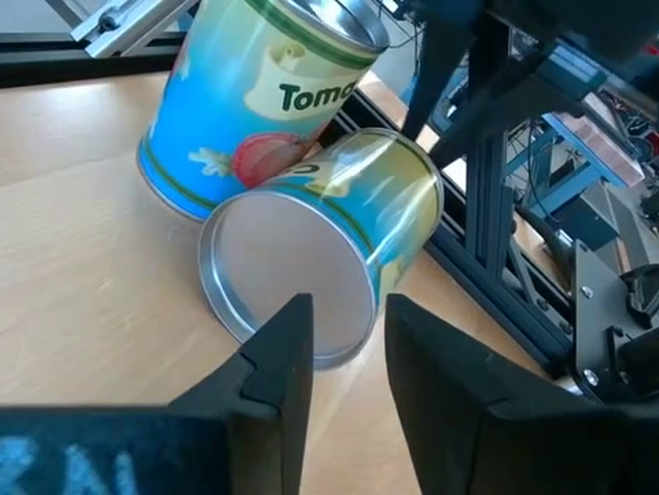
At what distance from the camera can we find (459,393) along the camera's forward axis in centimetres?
6.9

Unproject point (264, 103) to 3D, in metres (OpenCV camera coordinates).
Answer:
(-0.023, -0.050, 0.153)

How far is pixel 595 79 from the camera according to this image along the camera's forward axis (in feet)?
0.58

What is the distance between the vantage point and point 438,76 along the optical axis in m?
0.19

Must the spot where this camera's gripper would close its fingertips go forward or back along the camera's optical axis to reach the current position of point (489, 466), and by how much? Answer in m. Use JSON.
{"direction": "back", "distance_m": 0.047}

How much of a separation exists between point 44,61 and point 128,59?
0.05 meters

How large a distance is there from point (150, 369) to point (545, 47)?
0.19 metres

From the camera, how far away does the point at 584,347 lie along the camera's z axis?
287 mm

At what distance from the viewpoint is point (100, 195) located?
0.561 ft

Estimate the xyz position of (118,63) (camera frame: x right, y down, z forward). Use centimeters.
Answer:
(-11.2, -9.7, 22.9)

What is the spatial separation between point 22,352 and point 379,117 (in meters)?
0.28

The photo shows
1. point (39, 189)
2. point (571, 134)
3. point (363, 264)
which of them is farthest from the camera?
point (571, 134)

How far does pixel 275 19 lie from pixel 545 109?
4.51 inches

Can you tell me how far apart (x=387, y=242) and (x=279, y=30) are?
0.07 m

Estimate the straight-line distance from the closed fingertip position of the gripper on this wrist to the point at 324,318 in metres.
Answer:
0.04

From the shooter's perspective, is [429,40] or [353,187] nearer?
[353,187]

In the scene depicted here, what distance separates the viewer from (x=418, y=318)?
0.301 ft

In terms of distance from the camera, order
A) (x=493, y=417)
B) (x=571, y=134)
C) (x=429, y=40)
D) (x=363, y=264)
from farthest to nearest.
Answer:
(x=571, y=134) → (x=429, y=40) → (x=363, y=264) → (x=493, y=417)

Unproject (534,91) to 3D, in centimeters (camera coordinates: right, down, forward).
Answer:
(8.0, -6.1, 17.7)

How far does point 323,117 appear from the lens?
0.17 m

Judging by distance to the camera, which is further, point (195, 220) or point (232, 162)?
point (195, 220)

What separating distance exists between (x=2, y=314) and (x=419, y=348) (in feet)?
0.39

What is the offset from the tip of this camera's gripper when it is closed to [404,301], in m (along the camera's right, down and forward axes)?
(0.011, -0.005, -0.007)

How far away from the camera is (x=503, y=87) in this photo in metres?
0.19

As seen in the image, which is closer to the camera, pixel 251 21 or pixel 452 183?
pixel 251 21

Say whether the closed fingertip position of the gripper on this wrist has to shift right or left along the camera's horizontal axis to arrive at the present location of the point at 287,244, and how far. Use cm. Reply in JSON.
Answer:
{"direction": "left", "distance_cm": 1.9}

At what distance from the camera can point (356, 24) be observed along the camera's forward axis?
0.15 meters
